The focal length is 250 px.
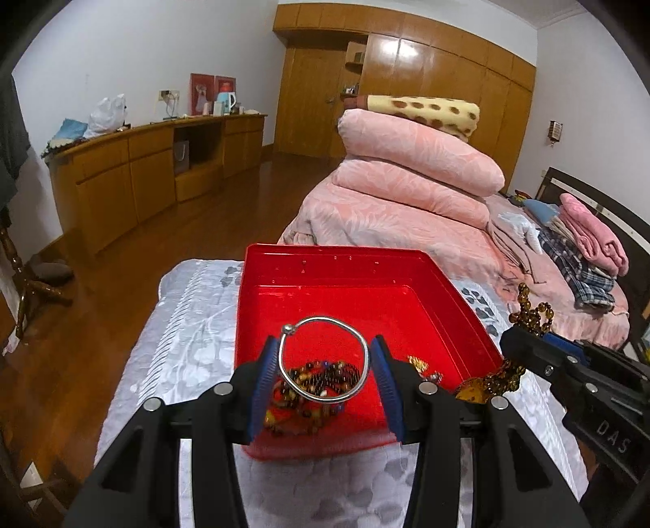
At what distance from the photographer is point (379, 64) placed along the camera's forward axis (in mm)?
2162

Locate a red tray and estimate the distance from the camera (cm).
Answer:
(365,264), 34.2 cm

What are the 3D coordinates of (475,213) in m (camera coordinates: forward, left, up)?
(0.807, -0.571, 0.239)

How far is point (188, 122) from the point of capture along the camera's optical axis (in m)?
1.284

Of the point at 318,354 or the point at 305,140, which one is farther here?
the point at 305,140

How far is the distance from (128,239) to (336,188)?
1.246m

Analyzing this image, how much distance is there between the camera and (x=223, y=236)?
133.0 cm

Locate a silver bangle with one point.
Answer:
(323, 357)

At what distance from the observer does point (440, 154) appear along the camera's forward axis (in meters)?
0.715

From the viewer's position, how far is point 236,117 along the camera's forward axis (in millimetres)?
1776

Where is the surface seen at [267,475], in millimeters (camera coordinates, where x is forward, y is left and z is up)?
(150, 46, -160)

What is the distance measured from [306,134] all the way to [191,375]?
12.626ft

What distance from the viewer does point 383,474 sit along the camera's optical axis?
0.161 meters

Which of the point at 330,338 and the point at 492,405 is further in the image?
the point at 330,338

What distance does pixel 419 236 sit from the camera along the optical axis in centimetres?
71.2

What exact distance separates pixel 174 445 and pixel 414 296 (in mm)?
363

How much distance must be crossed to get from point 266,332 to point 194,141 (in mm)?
2040

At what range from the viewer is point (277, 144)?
138.66 inches

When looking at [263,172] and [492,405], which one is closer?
[492,405]
